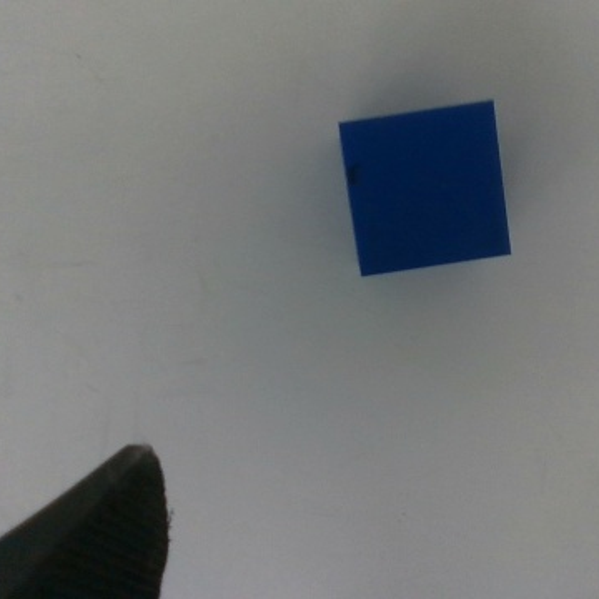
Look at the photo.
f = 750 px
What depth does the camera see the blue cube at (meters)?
Somewhere near 0.234 meters.

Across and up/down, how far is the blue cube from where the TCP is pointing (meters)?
Roughly 0.016 meters to the right and 0.025 meters up.

